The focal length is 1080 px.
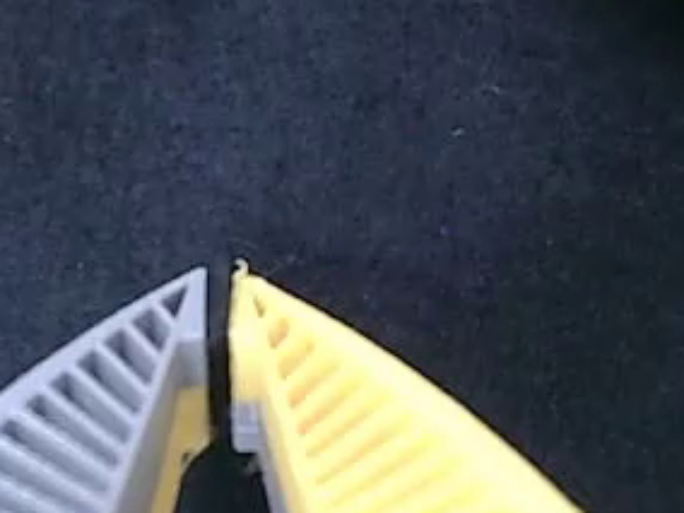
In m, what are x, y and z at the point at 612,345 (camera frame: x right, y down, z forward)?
(0.037, 0.012, 0.153)

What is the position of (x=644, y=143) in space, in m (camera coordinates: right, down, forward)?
(0.043, -0.016, 0.155)

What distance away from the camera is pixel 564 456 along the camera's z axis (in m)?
0.16

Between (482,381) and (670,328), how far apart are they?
2.7 centimetres

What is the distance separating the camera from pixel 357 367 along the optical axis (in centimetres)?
11.5

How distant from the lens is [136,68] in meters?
0.16

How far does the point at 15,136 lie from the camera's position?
160 mm

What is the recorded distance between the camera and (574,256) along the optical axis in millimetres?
157

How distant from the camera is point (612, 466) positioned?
0.502 ft

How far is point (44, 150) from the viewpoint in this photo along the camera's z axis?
0.526 ft

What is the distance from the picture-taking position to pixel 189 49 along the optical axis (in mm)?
161

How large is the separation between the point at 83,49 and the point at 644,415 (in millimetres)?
96

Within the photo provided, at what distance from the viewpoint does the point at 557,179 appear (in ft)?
0.52

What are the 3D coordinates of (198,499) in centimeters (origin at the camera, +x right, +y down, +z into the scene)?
(-2.1, 3.5, 16.1)
